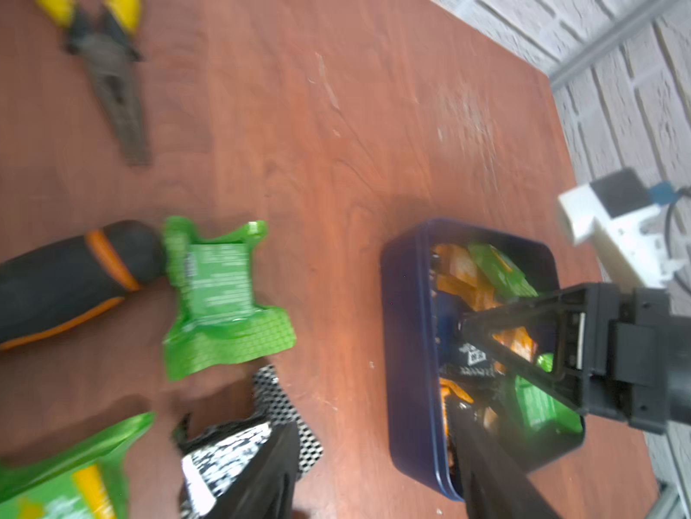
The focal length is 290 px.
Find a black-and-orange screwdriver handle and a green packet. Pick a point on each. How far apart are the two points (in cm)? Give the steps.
Black-and-orange screwdriver handle: at (55, 287), depth ≈ 14.1 cm
Green packet: at (224, 330), depth ≈ 18.5 cm
Offset across the image ≈ 6.6 cm
Depth offset = 18.5 - 14.1 = 4.4 cm
Total distance = √(offset across the image² + depth offset²) = √(6.6² + 4.4²) = 7.9 cm
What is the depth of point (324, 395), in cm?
23.5
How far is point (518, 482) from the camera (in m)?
0.065
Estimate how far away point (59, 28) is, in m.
0.182
